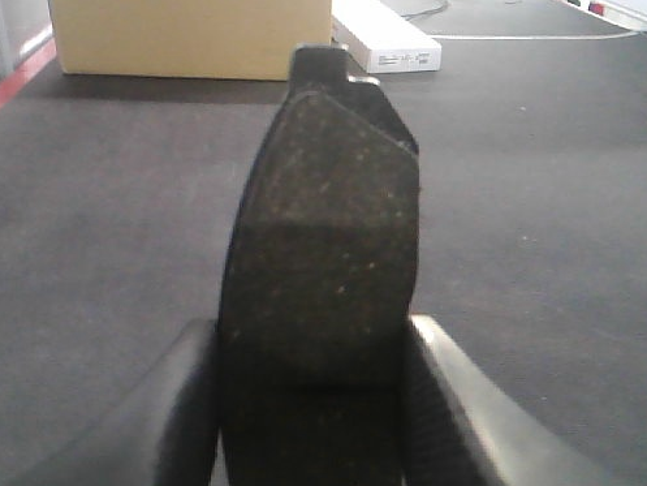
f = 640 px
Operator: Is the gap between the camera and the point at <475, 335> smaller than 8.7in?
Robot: no
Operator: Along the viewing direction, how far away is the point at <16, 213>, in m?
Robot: 0.66m
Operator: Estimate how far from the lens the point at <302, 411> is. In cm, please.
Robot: 12cm
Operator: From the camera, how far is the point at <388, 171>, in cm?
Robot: 11cm
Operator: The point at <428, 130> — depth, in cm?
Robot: 90cm
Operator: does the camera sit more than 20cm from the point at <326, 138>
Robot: no
